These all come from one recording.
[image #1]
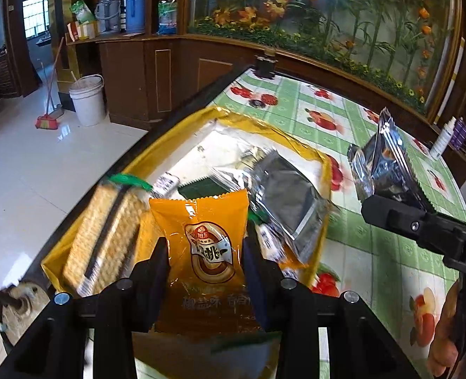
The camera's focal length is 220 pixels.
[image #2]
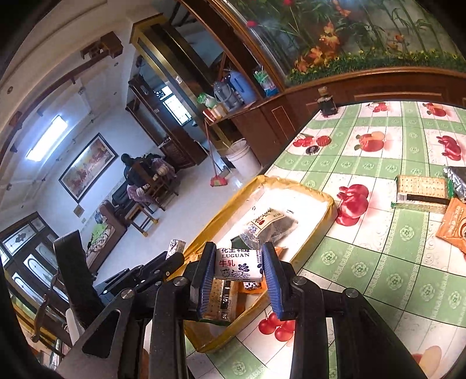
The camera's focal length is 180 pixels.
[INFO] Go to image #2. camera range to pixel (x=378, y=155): 10.4 in
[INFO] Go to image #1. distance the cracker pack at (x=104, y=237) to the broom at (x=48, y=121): 83.5 in
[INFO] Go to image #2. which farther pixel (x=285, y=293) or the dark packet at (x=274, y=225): the dark packet at (x=274, y=225)
